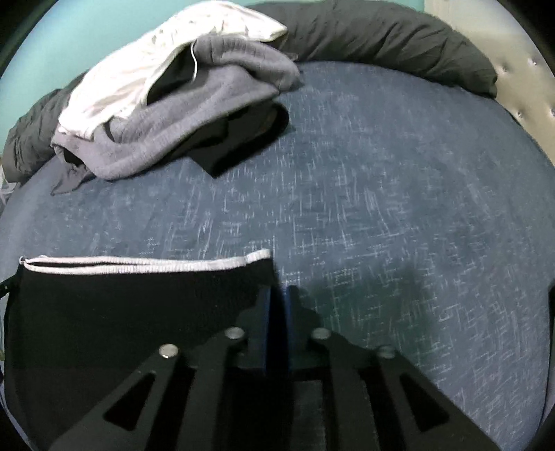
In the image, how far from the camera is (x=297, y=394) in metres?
0.096

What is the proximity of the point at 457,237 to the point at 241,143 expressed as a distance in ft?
0.710

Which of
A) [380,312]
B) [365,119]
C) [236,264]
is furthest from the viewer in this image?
[365,119]

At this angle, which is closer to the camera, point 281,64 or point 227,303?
point 227,303

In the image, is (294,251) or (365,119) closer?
(294,251)

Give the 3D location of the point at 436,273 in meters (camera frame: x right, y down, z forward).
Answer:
(0.116, 0.025, 0.122)

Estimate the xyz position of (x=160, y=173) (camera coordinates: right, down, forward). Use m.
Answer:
(-0.129, -0.072, 0.204)

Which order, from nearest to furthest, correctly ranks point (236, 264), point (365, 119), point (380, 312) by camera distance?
point (380, 312), point (236, 264), point (365, 119)

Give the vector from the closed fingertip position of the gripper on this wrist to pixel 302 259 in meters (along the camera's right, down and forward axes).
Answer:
(0.016, -0.023, 0.011)

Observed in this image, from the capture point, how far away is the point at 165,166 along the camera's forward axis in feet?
0.687

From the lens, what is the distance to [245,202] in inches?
6.68

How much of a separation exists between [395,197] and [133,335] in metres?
0.230

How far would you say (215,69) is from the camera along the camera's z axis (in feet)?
0.725

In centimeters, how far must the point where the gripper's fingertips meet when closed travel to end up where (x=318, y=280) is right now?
2.8

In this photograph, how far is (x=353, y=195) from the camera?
16.3cm

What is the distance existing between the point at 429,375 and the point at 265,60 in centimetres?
39.2

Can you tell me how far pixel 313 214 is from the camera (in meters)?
0.157

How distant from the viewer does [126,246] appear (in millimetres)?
160

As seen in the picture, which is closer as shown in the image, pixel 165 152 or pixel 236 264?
pixel 236 264

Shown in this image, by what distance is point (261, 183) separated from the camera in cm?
17.9

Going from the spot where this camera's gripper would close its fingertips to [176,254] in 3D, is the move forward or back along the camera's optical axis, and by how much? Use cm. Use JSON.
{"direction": "forward", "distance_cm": 2.2}

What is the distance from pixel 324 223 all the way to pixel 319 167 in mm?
61

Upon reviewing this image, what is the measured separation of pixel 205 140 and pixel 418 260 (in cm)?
22.4

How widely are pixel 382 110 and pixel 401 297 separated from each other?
0.254 meters

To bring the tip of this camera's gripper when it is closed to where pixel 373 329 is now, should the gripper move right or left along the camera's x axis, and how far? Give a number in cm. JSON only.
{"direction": "right", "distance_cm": 5.7}

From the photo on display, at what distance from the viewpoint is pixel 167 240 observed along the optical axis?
0.519ft

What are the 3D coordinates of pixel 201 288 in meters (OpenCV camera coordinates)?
(-0.049, 0.032, 0.129)
